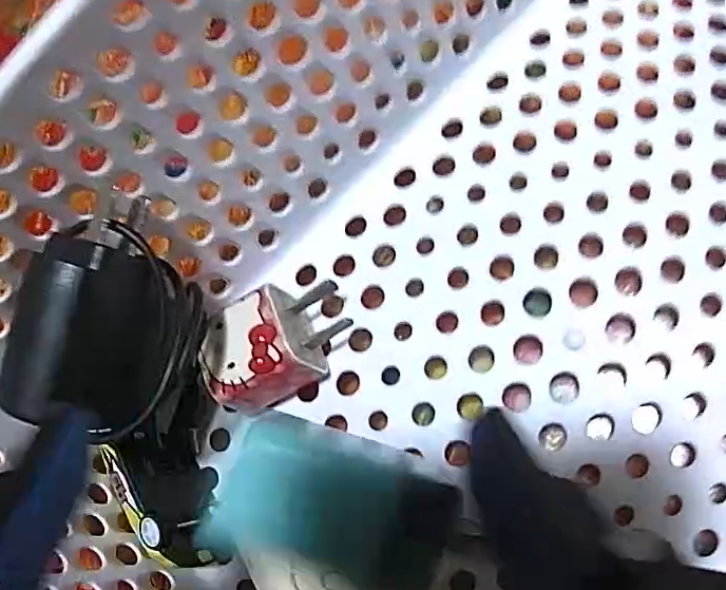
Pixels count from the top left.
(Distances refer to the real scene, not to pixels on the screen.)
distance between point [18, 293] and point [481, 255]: 135 mm
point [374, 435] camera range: 196 mm
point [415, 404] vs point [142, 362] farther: Point [415, 404]
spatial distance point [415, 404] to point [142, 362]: 81 mm
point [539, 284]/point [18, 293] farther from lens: Point [539, 284]
